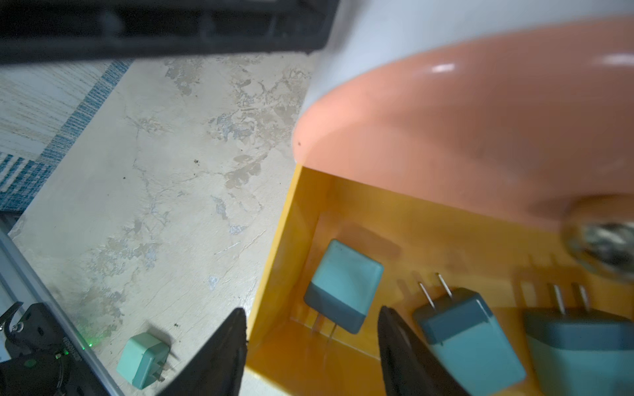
Q: Sideways move to line up with the boxy green two-pronged plug, please. In cm, please.
A: Should be 20.8 cm to the left.
Q: What is the depth gap between the gripper fingertips and the boxy green two-pronged plug, along the approach direction only? In cm, please.
A: Looks like 9.6 cm.
